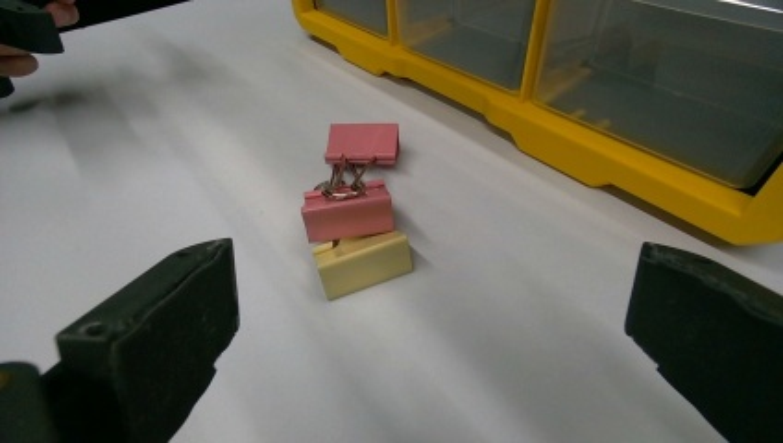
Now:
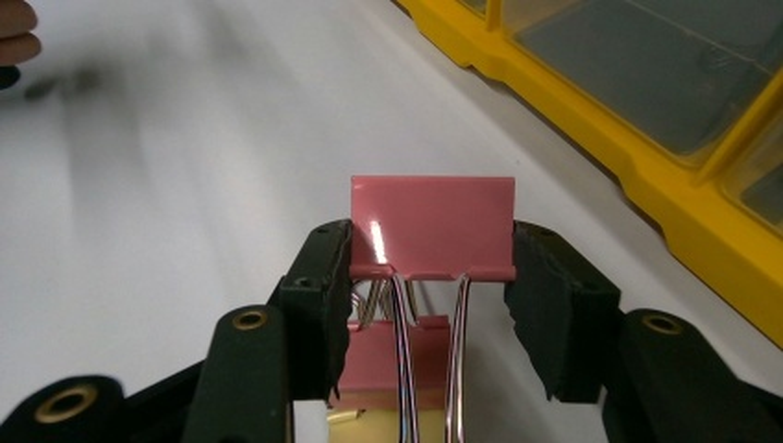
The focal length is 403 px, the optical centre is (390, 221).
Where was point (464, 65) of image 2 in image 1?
[379, 73]
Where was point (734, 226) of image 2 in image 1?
[542, 117]
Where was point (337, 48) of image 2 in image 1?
[285, 70]
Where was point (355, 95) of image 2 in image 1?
[302, 93]
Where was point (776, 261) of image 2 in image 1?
[564, 129]
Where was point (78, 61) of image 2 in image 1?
[54, 88]
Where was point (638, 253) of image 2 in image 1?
[500, 153]
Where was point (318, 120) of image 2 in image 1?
[276, 108]
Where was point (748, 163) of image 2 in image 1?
[540, 79]
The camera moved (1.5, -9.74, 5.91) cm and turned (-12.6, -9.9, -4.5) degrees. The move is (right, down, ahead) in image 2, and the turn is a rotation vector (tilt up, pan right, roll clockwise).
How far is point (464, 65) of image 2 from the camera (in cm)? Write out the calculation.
Same point in image 1: (379, 73)
Lens distortion: small
Without the rotation = (379, 73) rotated by (12.6, 9.9, 4.5) degrees = (469, -39)
Parallax in y = -39 - 65 = -104 px
Pixels from centre = -39 - 221 = -260 px
Depth = (focal length * move down - pixels from centre * move ahead) / parallax = (403 * (-9.74) - (-260) * 5.91) / (-104) = (-3925.22 - (-1536.6)) / (-104) = -2388.62 / (-104) = 23.0 cm
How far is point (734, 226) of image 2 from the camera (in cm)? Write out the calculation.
Same point in image 1: (542, 117)
Lens distortion: small
Without the rotation = (542, 117) rotated by (12.6, 9.9, 4.5) degrees = (660, 18)
Parallax in y = 18 - 226 = -208 px
Pixels from centre = 18 - 221 = -203 px
Depth = (focal length * move down - pixels from centre * move ahead) / parallax = (403 * (-9.74) - (-203) * 5.91) / (-208) = (-3925.22 - (-1199.73)) / (-208) = -2725.49 / (-208) = 13.1 cm
